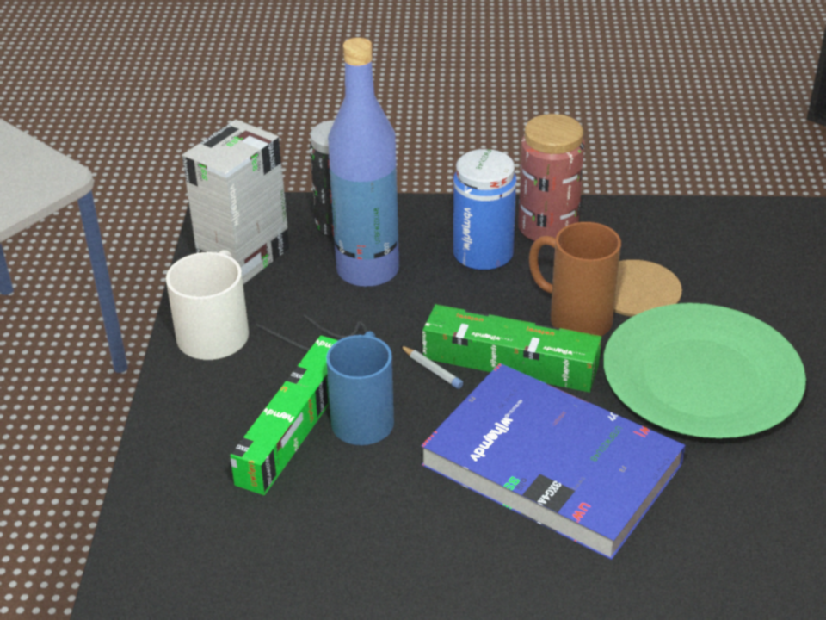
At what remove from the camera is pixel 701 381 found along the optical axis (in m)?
1.451

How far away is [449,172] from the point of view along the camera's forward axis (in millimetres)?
3182

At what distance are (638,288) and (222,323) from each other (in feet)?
1.607

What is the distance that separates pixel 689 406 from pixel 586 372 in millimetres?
115

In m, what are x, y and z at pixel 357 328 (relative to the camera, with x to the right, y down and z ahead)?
(-0.064, 0.021, 1.529)

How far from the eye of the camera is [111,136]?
3.327 metres

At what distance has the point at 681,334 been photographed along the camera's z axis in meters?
1.507

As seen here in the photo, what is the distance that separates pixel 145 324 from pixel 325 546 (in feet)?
5.147

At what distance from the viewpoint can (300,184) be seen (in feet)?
10.344

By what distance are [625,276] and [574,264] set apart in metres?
0.163

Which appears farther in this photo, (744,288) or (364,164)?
(744,288)

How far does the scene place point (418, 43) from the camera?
3666 mm

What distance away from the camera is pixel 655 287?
62.09 inches

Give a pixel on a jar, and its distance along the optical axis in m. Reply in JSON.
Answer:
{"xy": [483, 209], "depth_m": 1.549}

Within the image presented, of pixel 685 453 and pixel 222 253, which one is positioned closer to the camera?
pixel 685 453

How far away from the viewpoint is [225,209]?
1.527 m

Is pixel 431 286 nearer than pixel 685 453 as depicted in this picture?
No

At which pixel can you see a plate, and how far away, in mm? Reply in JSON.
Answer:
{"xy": [704, 370], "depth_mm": 1465}

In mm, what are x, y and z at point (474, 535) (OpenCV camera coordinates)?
(60, 218, 1296)
